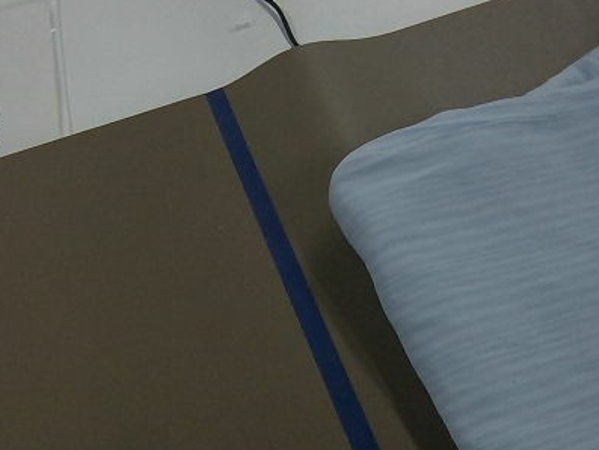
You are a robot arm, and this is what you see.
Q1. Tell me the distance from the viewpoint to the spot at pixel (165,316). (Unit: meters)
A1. 0.308 meters

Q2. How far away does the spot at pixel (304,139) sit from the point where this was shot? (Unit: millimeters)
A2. 357 millimeters

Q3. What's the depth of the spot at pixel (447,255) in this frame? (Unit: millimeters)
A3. 297 millimeters

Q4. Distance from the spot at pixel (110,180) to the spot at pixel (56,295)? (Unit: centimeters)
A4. 6.6 centimeters

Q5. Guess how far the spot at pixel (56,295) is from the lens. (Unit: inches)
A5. 12.4 inches

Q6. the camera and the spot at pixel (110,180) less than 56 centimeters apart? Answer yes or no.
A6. yes

